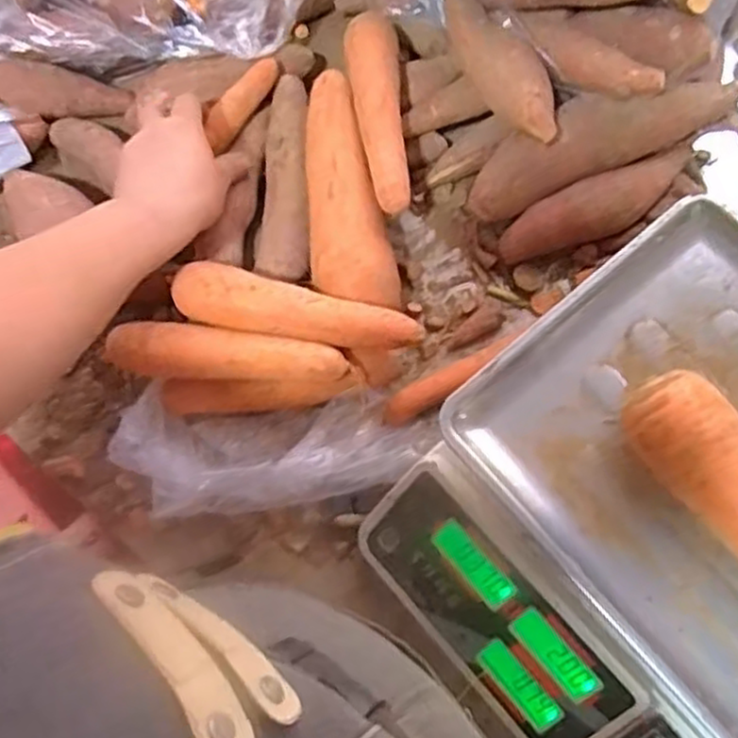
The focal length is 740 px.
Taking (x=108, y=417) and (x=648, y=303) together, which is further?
(x=108, y=417)

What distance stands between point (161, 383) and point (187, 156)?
6.50 inches

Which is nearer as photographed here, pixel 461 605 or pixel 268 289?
pixel 461 605

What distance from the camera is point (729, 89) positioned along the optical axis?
55.3cm

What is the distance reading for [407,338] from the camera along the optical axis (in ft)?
1.670

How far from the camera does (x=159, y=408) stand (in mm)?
565

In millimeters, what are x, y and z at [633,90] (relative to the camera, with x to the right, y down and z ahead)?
(196, -206, 532)

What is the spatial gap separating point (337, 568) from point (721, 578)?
0.837 ft

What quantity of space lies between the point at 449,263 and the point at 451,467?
195 mm

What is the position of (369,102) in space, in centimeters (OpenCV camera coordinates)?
(0.1, -20.3, 56.3)

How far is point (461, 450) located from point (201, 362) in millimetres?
203

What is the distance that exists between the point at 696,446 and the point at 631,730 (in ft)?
0.575

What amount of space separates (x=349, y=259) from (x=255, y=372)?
0.349 feet

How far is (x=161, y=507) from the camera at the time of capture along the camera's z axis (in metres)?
0.540

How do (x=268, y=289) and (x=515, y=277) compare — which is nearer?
(x=268, y=289)

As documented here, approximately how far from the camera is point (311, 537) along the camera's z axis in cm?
53.9

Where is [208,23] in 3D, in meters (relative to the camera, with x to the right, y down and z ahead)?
(-0.128, -0.277, 0.603)

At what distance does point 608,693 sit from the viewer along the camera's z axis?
0.424m

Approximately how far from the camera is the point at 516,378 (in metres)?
0.442

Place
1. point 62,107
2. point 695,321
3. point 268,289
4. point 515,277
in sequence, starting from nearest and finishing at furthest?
1. point 695,321
2. point 268,289
3. point 515,277
4. point 62,107

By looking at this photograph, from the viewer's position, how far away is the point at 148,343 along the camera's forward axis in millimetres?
531

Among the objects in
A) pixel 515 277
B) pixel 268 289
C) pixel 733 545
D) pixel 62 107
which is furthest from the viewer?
pixel 62 107

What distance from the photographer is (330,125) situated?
574mm
